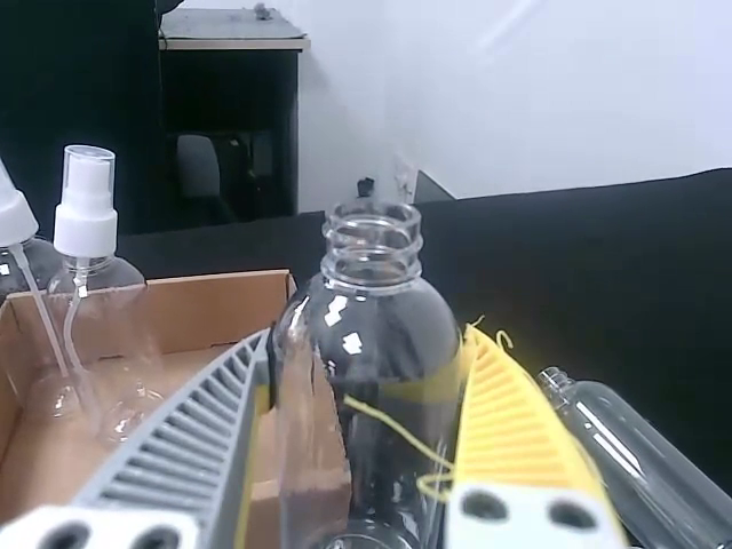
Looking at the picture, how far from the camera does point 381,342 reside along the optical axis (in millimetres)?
104

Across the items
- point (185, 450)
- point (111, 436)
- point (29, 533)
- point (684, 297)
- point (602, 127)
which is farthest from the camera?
point (602, 127)

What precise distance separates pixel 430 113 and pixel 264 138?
46.1cm

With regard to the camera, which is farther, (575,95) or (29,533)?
(575,95)

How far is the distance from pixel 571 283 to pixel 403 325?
41.9 centimetres

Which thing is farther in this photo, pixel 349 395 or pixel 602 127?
pixel 602 127

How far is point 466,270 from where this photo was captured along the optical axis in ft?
1.628

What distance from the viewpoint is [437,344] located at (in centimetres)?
10.7

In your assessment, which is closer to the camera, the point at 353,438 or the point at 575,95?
the point at 353,438

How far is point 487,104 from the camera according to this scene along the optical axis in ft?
3.292

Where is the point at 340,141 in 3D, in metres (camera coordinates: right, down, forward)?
(-0.037, -0.377, 1.556)

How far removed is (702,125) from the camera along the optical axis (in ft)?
2.054

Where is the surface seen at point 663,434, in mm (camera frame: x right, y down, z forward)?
(191, 103, 320)

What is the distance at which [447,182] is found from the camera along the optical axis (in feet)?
3.944

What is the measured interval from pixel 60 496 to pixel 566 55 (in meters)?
0.828

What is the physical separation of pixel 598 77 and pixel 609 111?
0.169ft

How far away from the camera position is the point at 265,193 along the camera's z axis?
1475 millimetres

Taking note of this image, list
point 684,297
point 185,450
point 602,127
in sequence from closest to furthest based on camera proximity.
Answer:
1. point 185,450
2. point 684,297
3. point 602,127

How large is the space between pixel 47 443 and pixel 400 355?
10.56 inches

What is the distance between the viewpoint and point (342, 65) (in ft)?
4.791

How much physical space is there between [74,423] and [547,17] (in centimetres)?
83.4

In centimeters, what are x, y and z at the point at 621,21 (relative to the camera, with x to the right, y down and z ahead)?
(35.5, -32.5, 68.8)

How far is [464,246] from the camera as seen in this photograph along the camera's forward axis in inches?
21.11
